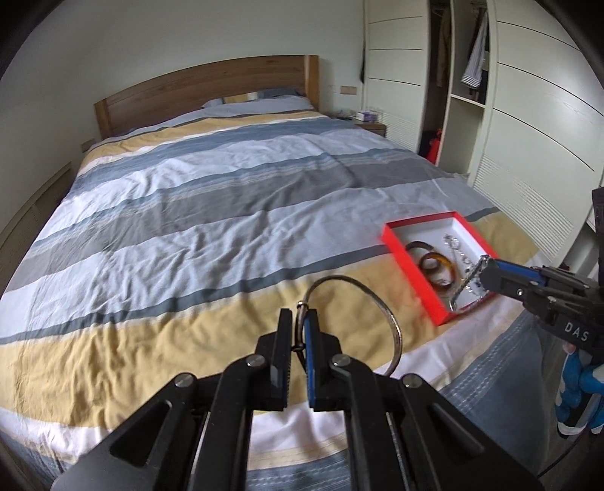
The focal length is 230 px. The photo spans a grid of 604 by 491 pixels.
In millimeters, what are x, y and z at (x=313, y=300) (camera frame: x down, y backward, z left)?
(66, -326, -20)

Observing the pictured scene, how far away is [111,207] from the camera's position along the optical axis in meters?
0.556

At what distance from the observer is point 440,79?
3.310 feet

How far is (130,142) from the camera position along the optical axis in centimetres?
104.9

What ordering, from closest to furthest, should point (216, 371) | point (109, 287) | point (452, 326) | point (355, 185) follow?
point (216, 371) < point (452, 326) < point (109, 287) < point (355, 185)

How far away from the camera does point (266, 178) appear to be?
0.610 meters

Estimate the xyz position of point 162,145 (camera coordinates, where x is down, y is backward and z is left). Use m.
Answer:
(-0.607, -1.025, 0.762)

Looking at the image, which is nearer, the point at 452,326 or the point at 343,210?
the point at 452,326

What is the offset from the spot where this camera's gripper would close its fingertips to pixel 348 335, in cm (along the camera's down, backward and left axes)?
(7.1, -15.7, -6.6)

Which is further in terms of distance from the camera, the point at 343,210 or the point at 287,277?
the point at 343,210

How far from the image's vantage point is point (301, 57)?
54.18 inches

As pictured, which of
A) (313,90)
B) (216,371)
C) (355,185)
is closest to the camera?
(216,371)

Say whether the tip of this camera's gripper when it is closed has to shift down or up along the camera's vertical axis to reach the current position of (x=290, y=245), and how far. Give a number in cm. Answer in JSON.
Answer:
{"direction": "up", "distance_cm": 5.1}

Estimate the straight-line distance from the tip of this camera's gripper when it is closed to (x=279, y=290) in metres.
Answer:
0.214

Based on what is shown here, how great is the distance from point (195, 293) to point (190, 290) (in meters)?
0.013

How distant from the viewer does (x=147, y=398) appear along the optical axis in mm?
202

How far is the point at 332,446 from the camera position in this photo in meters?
0.185

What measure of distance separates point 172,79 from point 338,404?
6.563ft

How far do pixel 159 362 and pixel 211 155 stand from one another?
0.789 metres

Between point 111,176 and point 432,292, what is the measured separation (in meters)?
1.296

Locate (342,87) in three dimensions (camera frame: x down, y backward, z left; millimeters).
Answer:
(-1535, -1710, -403)

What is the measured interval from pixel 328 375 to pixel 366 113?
2.125m

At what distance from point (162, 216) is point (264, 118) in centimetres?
109.2

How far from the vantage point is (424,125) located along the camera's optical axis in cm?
134.0

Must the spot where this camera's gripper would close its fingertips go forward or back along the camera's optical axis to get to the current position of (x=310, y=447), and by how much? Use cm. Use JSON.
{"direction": "forward", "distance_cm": 5.3}

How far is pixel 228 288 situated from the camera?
342mm

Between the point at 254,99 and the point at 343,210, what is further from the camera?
the point at 254,99
